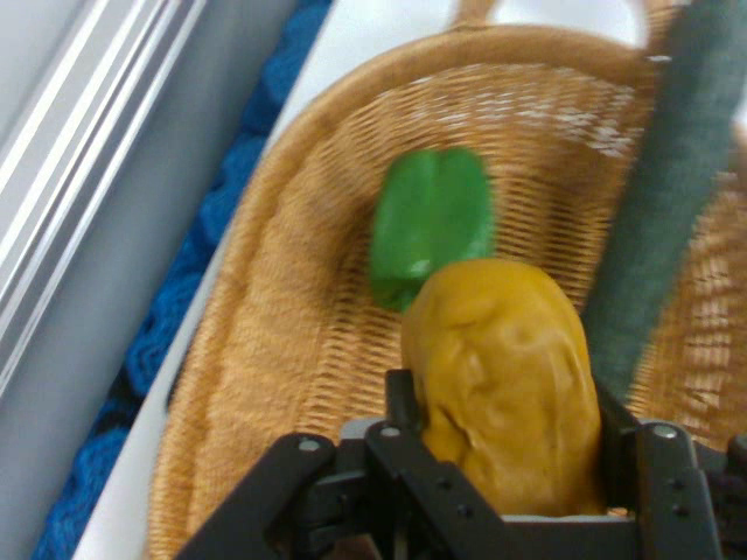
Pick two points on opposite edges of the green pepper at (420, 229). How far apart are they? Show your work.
True span ≈ 6.0 cm
Endpoints: (371, 229), (495, 229)
Span in pixels = 495 − 371 = 124 px
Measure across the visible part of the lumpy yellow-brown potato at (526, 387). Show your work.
True span ≈ 3.8 cm
Endpoints: (421, 409), (590, 375)
Span in pixels = √((590 − 421)² + (409 − 375)²) = 172 px
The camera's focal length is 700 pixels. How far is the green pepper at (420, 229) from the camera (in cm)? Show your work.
Depth = focal length × true span ÷ span in pixels = 700 × 6.0 ÷ 124 = 33.9 cm
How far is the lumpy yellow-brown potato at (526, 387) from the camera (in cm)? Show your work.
Depth = focal length × true span ÷ span in pixels = 700 × 3.8 ÷ 172 = 15.5 cm
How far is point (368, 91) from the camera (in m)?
0.376
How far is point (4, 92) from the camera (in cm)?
49.0
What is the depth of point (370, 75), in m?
0.370
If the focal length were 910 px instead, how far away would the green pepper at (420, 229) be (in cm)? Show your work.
Depth = focal length × true span ÷ span in pixels = 910 × 6.0 ÷ 124 = 44.0 cm
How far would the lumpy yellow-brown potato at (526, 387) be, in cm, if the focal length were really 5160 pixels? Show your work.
Depth = focal length × true span ÷ span in pixels = 5160 × 3.8 ÷ 172 = 114.0 cm
